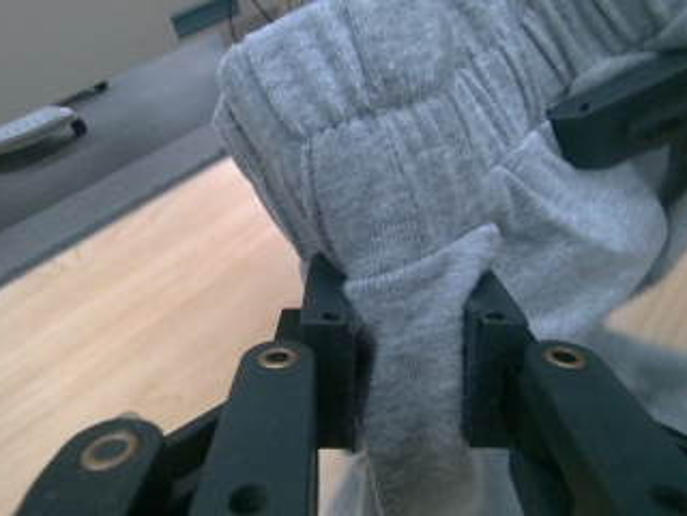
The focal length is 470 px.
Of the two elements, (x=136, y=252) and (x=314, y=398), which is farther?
(x=136, y=252)

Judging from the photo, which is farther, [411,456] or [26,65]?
[26,65]

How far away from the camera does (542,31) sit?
10.4cm

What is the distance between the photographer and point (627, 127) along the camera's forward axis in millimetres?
110

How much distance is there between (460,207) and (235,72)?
4.9 cm

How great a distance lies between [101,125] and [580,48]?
1971mm

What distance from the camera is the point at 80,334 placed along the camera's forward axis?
1.030ft

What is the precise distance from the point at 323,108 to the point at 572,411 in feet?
0.205

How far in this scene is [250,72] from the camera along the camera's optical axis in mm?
85

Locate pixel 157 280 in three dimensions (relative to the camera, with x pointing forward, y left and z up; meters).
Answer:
(0.339, 0.135, -0.016)

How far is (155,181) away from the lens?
1.467m

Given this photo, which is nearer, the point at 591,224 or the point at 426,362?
the point at 426,362

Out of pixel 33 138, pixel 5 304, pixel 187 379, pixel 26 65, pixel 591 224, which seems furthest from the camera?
pixel 33 138

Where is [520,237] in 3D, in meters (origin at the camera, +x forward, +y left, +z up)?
(0.102, -0.039, 0.004)

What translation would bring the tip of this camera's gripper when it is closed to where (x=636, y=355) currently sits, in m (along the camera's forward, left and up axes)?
(0.135, -0.148, -0.045)

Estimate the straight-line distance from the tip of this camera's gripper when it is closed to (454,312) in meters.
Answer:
0.030

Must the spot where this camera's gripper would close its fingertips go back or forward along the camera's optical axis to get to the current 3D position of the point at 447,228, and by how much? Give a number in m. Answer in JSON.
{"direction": "back", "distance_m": 0.024}

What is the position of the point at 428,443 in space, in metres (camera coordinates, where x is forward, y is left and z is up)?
(0.087, -0.016, -0.035)

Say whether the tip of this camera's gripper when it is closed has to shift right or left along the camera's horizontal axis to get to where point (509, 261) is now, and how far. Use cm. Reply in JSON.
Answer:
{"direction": "right", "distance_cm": 2.7}

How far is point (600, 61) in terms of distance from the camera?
0.108m

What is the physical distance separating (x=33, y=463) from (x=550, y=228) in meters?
0.293

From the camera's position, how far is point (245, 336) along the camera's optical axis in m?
0.294

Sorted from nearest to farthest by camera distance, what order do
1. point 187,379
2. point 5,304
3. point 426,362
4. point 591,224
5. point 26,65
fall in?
1. point 426,362
2. point 591,224
3. point 187,379
4. point 5,304
5. point 26,65

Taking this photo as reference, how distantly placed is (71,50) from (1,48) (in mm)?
153

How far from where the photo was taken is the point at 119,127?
1726 millimetres

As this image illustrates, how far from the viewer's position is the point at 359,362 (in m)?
0.088

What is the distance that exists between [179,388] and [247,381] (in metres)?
0.235
